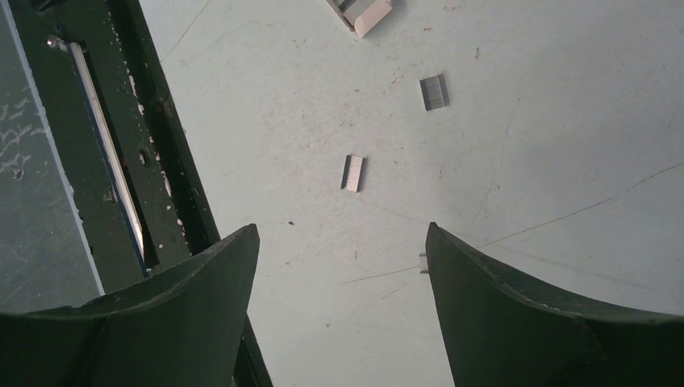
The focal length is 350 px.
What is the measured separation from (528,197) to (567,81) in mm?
75

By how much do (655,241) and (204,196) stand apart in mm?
334

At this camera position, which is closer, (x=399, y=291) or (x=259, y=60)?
(x=399, y=291)

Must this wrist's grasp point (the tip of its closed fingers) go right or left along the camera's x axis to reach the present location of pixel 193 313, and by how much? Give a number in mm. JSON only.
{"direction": "left", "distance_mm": 36}

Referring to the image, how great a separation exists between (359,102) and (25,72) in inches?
14.35

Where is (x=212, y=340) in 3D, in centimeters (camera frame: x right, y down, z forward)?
(-3.7, 4.1, 9.6)

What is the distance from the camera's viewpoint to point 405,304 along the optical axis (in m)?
0.257

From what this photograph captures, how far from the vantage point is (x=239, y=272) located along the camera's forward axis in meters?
0.120

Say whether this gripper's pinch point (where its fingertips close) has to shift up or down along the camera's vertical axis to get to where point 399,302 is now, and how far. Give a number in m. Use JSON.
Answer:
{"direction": "down", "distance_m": 0.064}

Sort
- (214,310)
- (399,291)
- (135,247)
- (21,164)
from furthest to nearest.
(21,164)
(135,247)
(399,291)
(214,310)

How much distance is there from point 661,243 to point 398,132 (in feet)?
0.567

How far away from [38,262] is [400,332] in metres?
0.398

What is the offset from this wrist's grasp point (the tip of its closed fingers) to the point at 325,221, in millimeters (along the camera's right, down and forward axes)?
(-14, 5, 122)

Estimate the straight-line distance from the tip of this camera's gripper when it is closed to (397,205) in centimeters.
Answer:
11.1

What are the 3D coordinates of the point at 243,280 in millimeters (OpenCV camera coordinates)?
(-37, 31, 125)

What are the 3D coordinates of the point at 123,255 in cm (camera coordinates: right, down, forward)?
(-21.4, 6.0, 33.4)

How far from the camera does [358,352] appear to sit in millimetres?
272

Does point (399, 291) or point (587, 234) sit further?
point (399, 291)

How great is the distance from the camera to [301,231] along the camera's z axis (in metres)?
0.279

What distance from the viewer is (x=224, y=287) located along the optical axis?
106 mm

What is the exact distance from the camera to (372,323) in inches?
10.48

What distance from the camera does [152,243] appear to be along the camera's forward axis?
327 mm

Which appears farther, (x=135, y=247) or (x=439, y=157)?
(x=135, y=247)

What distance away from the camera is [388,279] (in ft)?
0.850

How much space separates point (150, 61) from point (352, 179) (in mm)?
226

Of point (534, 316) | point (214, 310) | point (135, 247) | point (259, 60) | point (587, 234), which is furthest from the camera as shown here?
point (135, 247)

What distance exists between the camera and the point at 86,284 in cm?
35.6
